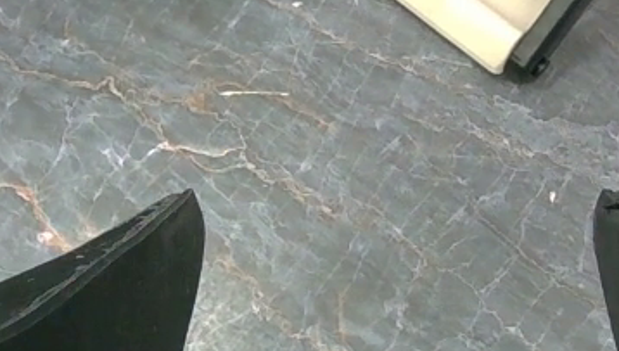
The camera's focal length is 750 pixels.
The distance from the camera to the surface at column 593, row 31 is 38.9 centimeters.
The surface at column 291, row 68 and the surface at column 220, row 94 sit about 3.8 centimeters from each other.
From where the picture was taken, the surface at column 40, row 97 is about 38.3 centimeters away.
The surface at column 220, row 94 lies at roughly 38.1 centimeters from the camera.
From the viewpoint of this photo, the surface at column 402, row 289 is 33.6 centimeters away.
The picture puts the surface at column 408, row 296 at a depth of 33.4 centimeters.
